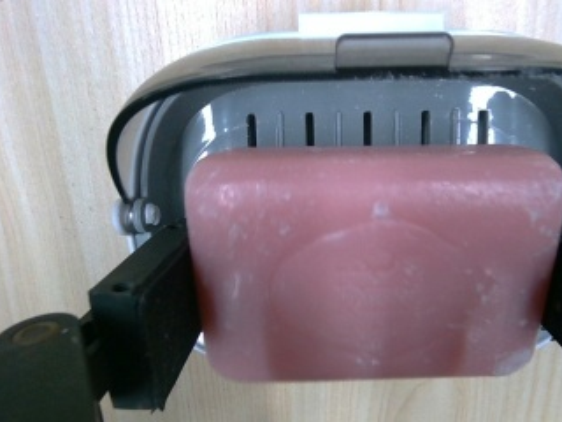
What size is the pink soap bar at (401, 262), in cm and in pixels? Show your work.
Physical size ≈ 7.3 cm
Endpoints: (196, 265), (553, 260)
Size in the image = sqrt((553 - 196)^2 + (265 - 260)^2) = 357 px
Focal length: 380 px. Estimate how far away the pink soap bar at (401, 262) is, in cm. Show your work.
Depth = focal length * physical size / size in the image = 380 * 7.3 / 357 = 7.8 cm
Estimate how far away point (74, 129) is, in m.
0.138
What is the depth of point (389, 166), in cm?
7.2
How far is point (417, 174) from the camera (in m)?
0.071
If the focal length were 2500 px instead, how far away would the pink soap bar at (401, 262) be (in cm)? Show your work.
Depth = focal length * physical size / size in the image = 2500 * 7.3 / 357 = 51.1 cm
